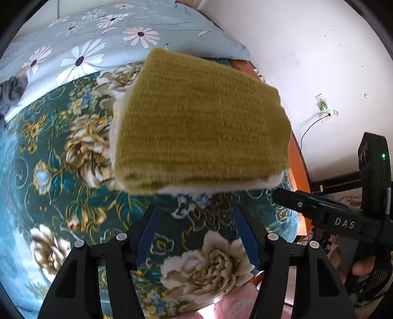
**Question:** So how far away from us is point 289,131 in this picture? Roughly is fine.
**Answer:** 240 mm

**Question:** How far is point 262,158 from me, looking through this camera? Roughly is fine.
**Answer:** 212 mm

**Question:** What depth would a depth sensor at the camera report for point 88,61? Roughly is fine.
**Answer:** 282 mm

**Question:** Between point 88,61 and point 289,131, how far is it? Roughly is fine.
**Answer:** 563 mm

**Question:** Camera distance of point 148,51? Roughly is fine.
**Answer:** 354 mm

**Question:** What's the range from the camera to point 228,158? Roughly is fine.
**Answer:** 191 mm

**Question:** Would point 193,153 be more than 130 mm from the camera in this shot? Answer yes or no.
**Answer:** yes

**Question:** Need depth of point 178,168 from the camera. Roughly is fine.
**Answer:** 168 mm

